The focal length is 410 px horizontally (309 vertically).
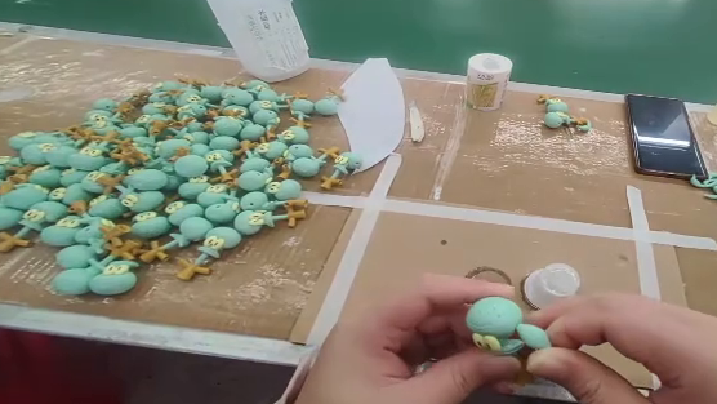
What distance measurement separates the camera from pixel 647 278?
1.034ft

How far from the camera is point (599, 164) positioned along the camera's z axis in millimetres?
389

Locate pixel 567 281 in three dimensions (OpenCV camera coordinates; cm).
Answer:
(14.8, 7.8, 28.7)

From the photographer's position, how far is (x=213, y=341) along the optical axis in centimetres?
36.1

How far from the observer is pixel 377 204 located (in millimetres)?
400

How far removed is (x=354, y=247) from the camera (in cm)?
38.1

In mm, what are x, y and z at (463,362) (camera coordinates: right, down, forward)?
(48, 92, 198)

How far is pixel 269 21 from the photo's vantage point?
45.2cm

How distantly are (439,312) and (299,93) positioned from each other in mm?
397

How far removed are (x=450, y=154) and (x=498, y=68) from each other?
13.8 centimetres

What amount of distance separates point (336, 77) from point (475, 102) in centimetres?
19.2

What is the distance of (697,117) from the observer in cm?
41.1

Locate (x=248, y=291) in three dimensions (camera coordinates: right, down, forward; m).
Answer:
(-0.076, 0.085, 0.377)

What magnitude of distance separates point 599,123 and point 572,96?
0.057 metres

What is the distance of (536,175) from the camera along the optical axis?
39.4 centimetres

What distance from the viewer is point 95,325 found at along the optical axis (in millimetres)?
384
